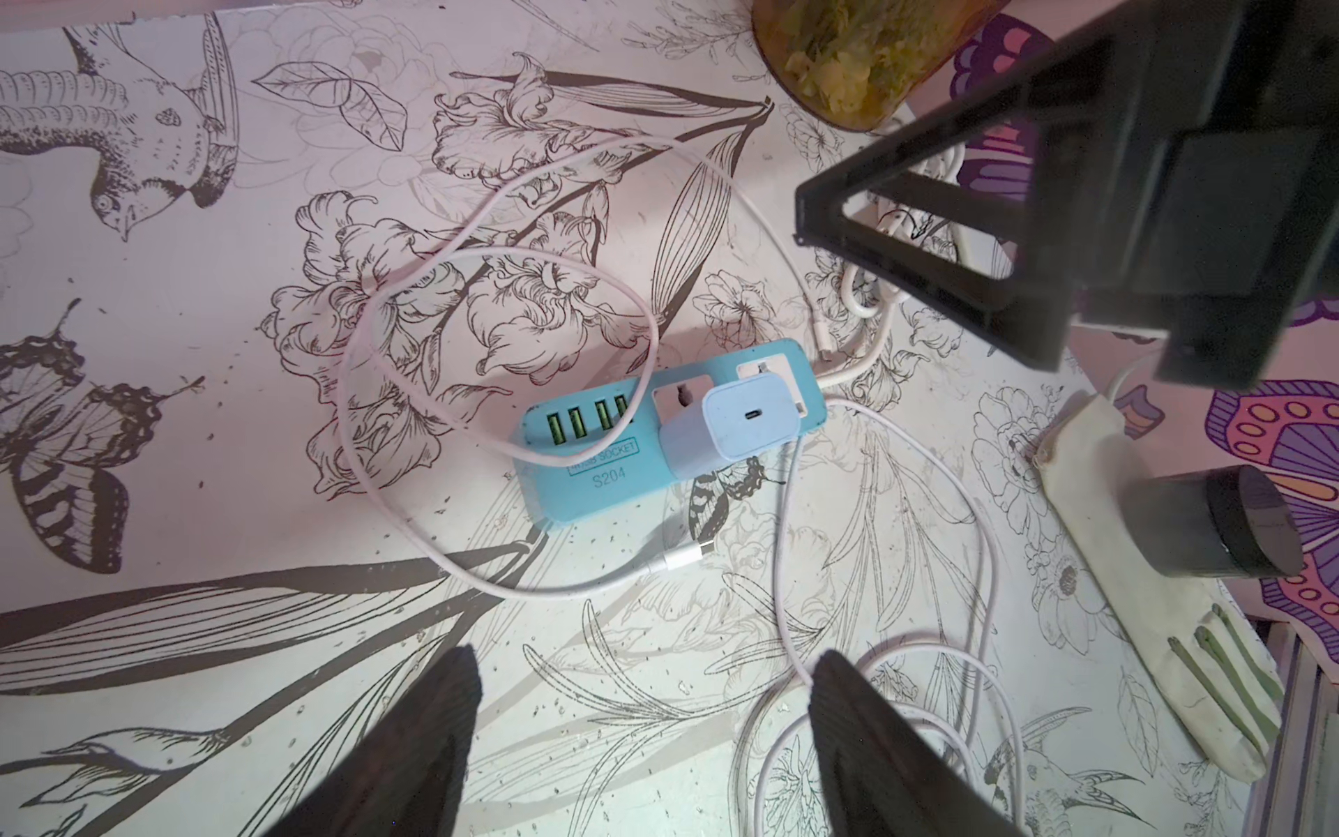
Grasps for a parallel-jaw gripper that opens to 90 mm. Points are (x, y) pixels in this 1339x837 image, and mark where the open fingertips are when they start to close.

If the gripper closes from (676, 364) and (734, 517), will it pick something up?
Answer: Yes

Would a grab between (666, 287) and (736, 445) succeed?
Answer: No

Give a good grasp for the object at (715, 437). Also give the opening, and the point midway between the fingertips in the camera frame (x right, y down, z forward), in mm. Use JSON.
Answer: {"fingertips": [[670, 357], [743, 525]], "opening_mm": 76, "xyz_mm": [25, 12, 206]}

